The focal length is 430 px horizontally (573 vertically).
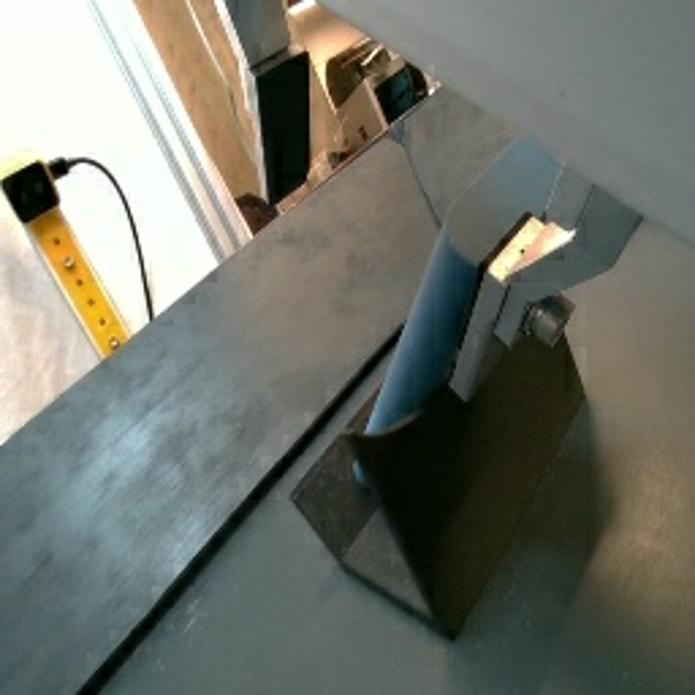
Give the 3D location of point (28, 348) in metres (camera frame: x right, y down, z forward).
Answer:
(-0.347, -0.001, 0.469)

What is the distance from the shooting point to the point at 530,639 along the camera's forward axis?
0.143 m

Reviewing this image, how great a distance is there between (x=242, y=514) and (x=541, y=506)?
0.244m

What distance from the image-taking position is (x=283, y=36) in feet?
0.415

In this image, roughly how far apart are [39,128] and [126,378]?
268mm

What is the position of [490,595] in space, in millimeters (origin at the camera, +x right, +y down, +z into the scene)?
(58, 71, 164)

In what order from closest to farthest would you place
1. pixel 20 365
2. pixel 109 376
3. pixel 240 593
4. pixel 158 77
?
pixel 240 593, pixel 109 376, pixel 20 365, pixel 158 77

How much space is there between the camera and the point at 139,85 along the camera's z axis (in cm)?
52.1

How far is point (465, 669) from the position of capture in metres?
0.149

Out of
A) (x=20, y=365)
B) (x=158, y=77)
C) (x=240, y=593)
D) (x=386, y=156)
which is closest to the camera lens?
(x=240, y=593)

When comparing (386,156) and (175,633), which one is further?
(386,156)

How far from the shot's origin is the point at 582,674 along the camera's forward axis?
12.6 cm

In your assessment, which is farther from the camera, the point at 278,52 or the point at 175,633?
the point at 175,633

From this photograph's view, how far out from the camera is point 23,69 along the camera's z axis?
487 millimetres

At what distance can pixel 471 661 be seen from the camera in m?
0.150

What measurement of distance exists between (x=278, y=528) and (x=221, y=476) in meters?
0.078

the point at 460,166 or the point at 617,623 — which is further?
the point at 460,166

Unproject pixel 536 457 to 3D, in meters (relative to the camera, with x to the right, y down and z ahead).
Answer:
(0.088, 0.036, 0.189)

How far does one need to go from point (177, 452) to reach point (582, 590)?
31.9cm

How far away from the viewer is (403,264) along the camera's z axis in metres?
0.485

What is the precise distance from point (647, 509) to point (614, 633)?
0.133 ft

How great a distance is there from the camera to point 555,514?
17.2 cm

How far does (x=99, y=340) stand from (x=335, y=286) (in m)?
0.270
